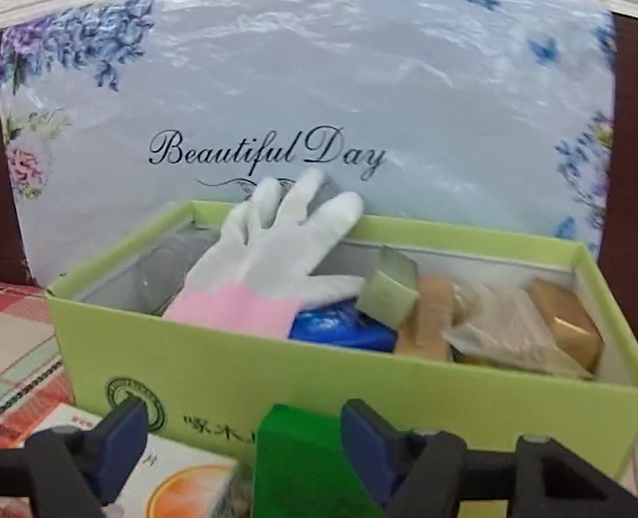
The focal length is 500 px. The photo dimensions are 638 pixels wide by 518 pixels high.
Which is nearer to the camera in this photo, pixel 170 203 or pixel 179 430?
pixel 179 430

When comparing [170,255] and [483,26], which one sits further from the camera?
[170,255]

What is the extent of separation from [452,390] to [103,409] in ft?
0.57

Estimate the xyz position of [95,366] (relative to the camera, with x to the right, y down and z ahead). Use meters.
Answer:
(-0.108, 0.052, 0.226)

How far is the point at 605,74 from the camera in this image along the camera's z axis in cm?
27.2

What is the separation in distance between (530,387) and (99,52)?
0.36m

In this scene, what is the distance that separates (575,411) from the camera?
0.17 meters

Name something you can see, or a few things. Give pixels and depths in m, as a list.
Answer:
- white glove [282,246]: 0.278 m
- small dark green box [309,483]: 0.181 m
- light green carton [377,381]: 0.184 m

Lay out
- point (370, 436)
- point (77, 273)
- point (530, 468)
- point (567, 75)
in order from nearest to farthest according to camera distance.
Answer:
point (530, 468) → point (370, 436) → point (77, 273) → point (567, 75)

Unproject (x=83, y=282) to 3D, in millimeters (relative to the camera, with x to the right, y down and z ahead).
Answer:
(-122, 11, 243)

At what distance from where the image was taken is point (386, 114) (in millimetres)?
314

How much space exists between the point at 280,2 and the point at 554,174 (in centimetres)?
20.9

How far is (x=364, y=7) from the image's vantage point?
29.3 centimetres

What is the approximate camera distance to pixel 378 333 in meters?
0.23

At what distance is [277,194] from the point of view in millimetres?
330

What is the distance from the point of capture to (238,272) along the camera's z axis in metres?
0.26

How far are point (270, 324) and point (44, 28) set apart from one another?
1.054 feet

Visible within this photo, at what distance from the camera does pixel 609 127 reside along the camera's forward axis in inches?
11.18
